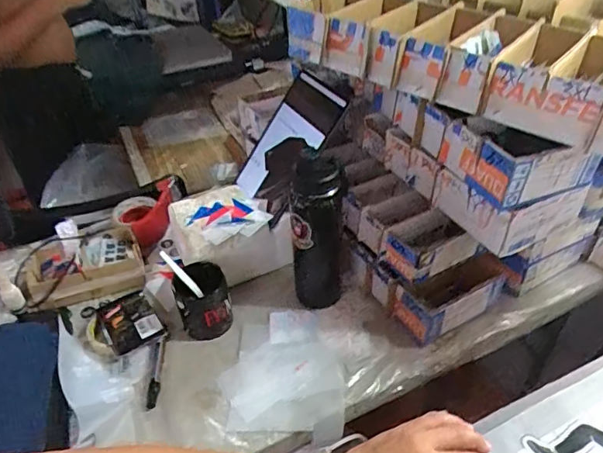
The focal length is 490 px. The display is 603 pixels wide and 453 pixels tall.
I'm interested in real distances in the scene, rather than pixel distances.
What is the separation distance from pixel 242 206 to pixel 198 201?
8.0cm

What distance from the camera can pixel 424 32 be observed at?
74.6cm

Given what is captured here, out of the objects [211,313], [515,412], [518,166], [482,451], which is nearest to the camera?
[482,451]

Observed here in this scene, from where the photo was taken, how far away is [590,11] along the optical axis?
2.549 feet

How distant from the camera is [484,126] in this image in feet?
2.171

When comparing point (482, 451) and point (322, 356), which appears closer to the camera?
point (482, 451)

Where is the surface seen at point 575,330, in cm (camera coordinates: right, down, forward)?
(54.6, 20.6, 98.3)

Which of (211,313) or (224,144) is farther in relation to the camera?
(224,144)

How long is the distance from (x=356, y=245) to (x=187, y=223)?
0.298 metres

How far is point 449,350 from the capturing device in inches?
30.68

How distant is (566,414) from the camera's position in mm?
528

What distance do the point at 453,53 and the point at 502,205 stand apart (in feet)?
0.675

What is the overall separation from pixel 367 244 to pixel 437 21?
364mm

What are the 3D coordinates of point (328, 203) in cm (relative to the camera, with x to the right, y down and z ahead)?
(4.0, -3.4, 73.1)

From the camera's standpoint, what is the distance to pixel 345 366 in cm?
76.2

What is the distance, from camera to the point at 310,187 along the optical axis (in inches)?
28.12

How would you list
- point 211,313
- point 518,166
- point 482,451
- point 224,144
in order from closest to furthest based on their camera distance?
point 482,451
point 518,166
point 211,313
point 224,144

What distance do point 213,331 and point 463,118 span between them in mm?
507

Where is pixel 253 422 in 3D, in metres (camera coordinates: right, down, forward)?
(-0.067, 0.271, 0.683)

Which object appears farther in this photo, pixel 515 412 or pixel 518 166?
pixel 518 166

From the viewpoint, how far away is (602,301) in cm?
96.9

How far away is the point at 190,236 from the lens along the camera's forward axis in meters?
0.835

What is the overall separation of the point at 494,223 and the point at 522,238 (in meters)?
0.055
